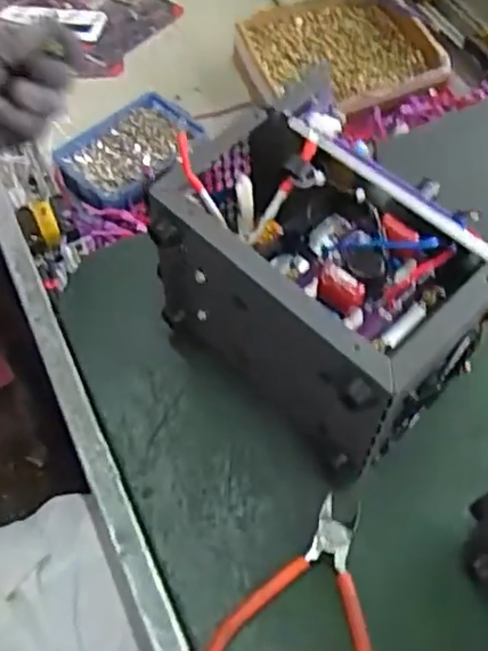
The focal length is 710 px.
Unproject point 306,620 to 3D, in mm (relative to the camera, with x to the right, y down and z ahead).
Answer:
(41, 195, 476)

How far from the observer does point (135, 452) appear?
1.755 feet

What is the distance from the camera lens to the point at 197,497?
51.5 cm

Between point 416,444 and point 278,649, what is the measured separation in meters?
0.171

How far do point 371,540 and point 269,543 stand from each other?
70 mm

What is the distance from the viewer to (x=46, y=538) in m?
0.609

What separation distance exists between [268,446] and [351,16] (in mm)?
615

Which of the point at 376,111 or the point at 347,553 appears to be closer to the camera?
the point at 347,553

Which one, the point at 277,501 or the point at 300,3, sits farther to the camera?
the point at 300,3

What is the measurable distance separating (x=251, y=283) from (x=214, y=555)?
0.198 m

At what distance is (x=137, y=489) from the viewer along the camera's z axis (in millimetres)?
518

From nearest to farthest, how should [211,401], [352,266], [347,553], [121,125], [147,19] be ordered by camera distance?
[352,266], [347,553], [211,401], [121,125], [147,19]

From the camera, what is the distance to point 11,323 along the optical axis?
95.4 centimetres

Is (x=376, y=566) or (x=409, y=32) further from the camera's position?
(x=409, y=32)

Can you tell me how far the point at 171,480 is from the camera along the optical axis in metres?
0.521

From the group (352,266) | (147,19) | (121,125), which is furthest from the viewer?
(147,19)

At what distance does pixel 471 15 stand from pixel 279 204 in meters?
0.539

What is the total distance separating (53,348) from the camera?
58.6 centimetres

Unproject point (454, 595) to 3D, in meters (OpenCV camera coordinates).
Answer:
(0.139, 0.178, 0.474)

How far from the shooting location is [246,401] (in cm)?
54.8

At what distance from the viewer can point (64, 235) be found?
691mm

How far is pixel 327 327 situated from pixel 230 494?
6.65 inches

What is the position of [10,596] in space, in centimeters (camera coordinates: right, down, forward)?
(-18.2, 21.1, 55.7)
